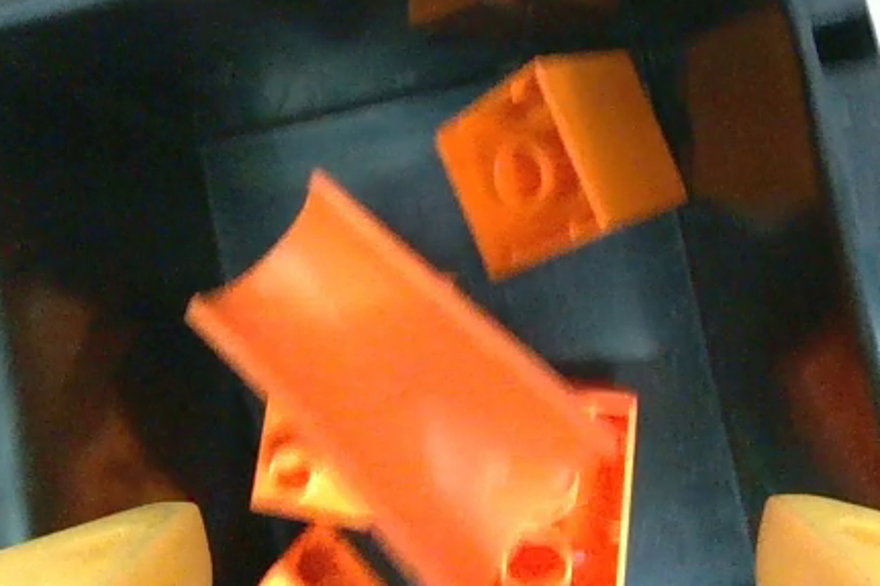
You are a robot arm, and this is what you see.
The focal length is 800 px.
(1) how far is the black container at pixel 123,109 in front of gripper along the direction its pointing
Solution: 6.3 centimeters
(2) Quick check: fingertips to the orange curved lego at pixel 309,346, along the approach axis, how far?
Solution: 4.3 centimeters
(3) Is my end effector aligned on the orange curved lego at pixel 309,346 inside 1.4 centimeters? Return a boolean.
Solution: false
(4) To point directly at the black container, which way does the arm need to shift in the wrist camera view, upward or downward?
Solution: up
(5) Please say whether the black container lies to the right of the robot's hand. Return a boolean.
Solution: false
